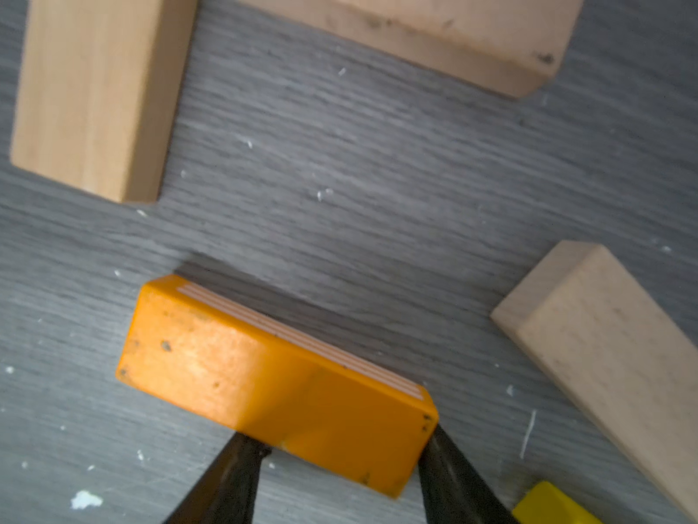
How far back from the lens is point (x=42, y=171)? In cm, please. No need to be exact. Number only.
=> 7
How far does the camera sit from point (x=439, y=24)? In cm, please. No need to be exact. Number only.
=> 6
Does point (x=354, y=442) fall at a range of less than 4 cm from the camera? True or false?
=> false
